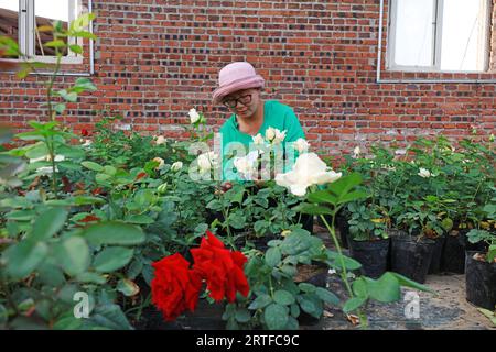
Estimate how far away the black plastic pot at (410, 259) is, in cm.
240.2
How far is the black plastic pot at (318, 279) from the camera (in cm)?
149.1
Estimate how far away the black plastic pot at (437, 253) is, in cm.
258.8
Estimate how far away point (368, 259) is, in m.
2.445
